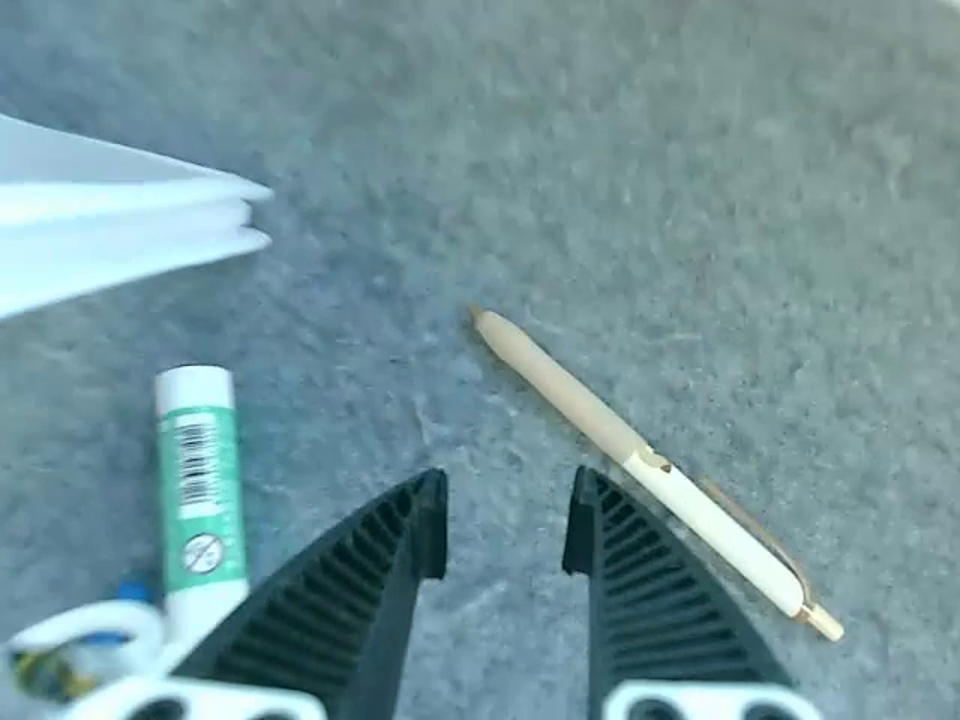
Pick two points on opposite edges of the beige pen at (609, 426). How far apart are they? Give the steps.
Physical size ≈ 14.6 cm
Endpoints: (478, 309), (842, 634)
Apparent size = √((842 - 478)² + (634 - 309)²) = 488 px
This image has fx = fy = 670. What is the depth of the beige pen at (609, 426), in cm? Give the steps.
Depth = focal length · physical size / apparent size = 670 · 14.6 / 488 = 20.0 cm
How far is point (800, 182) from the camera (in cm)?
25.2
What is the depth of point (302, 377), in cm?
20.9
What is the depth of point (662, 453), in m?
0.213
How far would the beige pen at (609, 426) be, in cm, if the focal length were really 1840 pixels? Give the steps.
Depth = focal length · physical size / apparent size = 1840 · 14.6 / 488 = 55.0 cm
